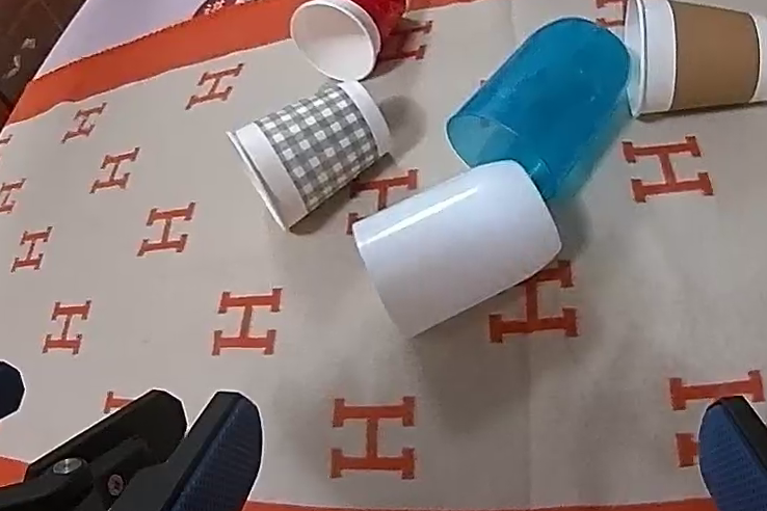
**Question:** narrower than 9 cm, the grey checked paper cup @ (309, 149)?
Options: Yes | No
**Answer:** Yes

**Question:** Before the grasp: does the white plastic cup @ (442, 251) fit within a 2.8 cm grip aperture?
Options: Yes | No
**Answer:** No

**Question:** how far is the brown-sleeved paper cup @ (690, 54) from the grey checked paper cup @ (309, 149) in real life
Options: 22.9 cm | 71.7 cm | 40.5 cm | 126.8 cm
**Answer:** 22.9 cm

